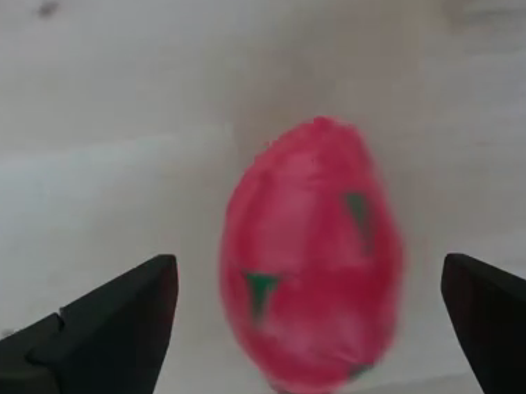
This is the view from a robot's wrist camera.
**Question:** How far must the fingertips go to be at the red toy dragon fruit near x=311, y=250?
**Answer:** about 10 mm

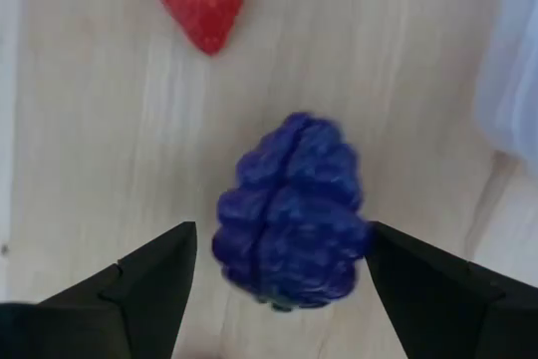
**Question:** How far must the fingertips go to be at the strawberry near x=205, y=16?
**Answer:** about 74 mm

